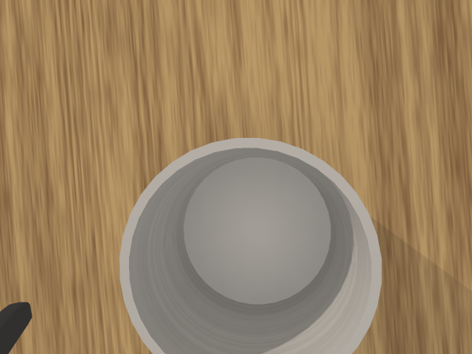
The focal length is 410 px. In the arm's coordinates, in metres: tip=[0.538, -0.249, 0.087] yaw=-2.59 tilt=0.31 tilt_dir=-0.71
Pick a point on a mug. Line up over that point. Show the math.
Mug: at (250, 254)
Spot straight below the gripper: (268, 237)
Offset right in the image ≈ -0.009 m
Offset up in the image ≈ -0.009 m
Image right, in the arm's axes = (cos(yaw), sin(yaw)) = (cos(-2.59), sin(-2.59)) = (-0.852, -0.524)
Image up, in the arm's axes = (-sin(yaw), cos(yaw)) = (0.524, -0.852)
Move = offset right × image right + offset up × image up = -0.009 × (-0.852, -0.524) + (-0.009) × (0.524, -0.852) = (0.003, 0.012) m
Target = tip + move = (0.538, -0.249) + (0.003, 0.012) = (0.541, -0.237) m
Distance to move = √(0.003² + 0.012²) = 0.012 m
Lined up already (within 0.02 m)? 0.012 < 0.02, so yes
